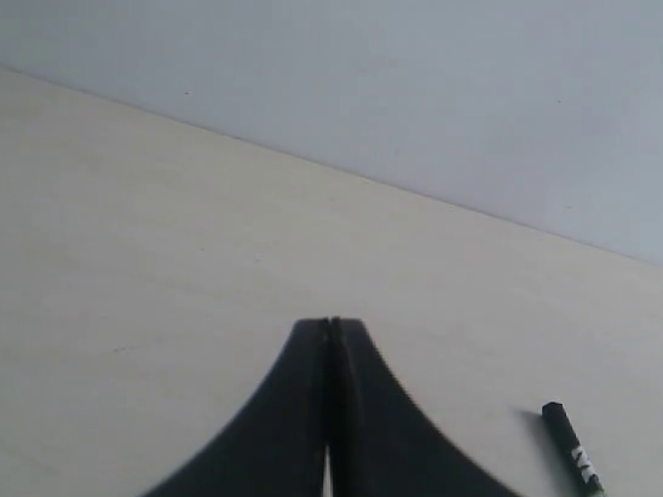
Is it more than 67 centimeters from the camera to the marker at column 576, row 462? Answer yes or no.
No

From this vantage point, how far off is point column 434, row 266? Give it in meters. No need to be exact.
0.59 meters

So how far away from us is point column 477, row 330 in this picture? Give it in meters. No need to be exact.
0.52 meters

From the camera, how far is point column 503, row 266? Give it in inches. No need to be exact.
25 inches

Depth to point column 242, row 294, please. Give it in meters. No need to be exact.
0.45 meters

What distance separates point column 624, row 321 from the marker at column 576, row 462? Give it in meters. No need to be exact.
0.26 meters

